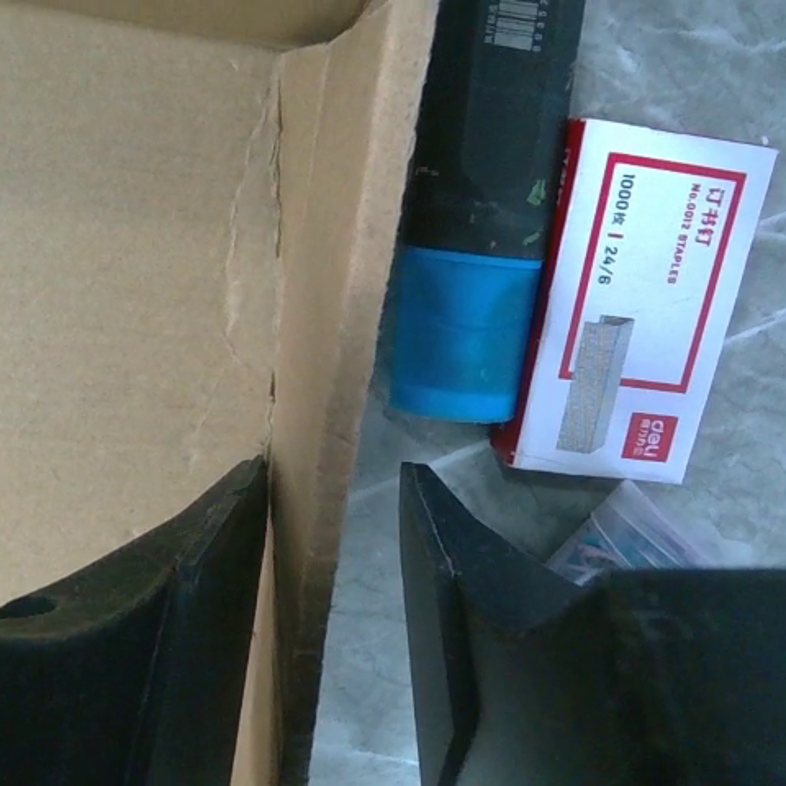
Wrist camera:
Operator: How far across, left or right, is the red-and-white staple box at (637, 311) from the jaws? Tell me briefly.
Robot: Roughly 59 mm to the right for the red-and-white staple box at (637, 311).
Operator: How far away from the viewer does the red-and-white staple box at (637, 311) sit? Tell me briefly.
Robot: Around 136 mm.
